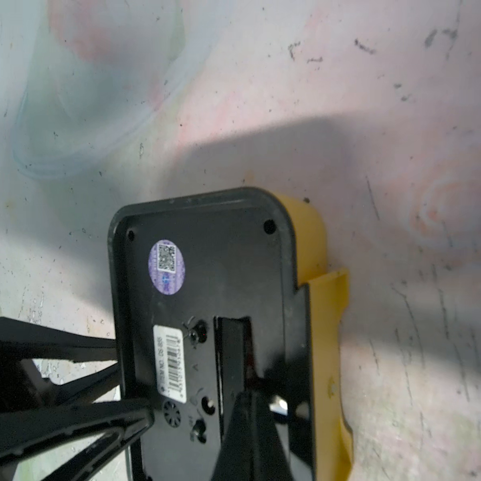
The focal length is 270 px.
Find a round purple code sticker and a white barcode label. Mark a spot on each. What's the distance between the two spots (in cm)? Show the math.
Round purple code sticker: at (164, 263), depth: about 12.3 cm
White barcode label: at (167, 336), depth: about 12.5 cm
Offset across the image: about 3.2 cm
Depth offset = 12.5 - 12.3 = 0.2 cm
Total distance = sqrt(offset across the image^2 + depth offset^2) = sqrt(3.2^2 + 0.2^2) = 3.2 cm
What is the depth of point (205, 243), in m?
0.11
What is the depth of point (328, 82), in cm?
11.7
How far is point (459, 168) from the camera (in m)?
0.10
